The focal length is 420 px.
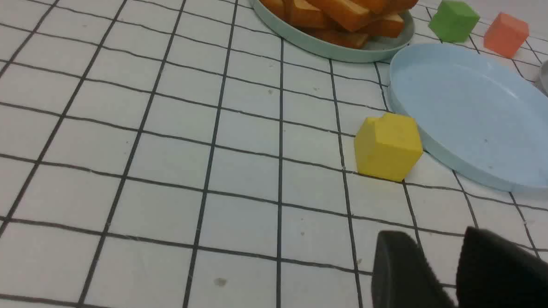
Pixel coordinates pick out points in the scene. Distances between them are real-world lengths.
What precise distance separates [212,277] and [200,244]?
0.021m

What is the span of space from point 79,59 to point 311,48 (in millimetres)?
203

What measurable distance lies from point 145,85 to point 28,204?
4.82 inches

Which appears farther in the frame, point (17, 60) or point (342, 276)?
point (17, 60)

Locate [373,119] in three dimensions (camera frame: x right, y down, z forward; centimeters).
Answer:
(7.2, -2.5, 30.6)

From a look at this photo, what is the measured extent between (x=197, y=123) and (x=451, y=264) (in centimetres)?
19.7

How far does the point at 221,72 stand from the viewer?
348 millimetres

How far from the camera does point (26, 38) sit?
31.2 centimetres

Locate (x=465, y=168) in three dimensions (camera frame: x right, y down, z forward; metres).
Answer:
(0.150, 0.011, 0.332)

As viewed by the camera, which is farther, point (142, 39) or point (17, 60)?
point (142, 39)

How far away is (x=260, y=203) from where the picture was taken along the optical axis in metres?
0.267

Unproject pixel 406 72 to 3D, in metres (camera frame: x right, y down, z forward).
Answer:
(0.132, -0.081, 0.419)

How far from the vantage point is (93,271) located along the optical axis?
0.211 metres

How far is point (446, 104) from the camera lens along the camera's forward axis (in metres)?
0.403

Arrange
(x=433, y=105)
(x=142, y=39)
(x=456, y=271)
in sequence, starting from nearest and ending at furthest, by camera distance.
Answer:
(x=456, y=271), (x=142, y=39), (x=433, y=105)

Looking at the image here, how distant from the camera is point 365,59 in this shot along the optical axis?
411 millimetres

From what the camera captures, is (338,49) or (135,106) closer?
(135,106)

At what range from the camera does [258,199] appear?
269 mm

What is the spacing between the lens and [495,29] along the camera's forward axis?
19.96 inches

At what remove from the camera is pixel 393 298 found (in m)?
0.089

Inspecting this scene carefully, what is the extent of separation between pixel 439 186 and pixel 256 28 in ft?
0.726

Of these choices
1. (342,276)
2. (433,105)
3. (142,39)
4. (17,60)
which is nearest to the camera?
(342,276)

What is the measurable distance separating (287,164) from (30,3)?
0.247 m
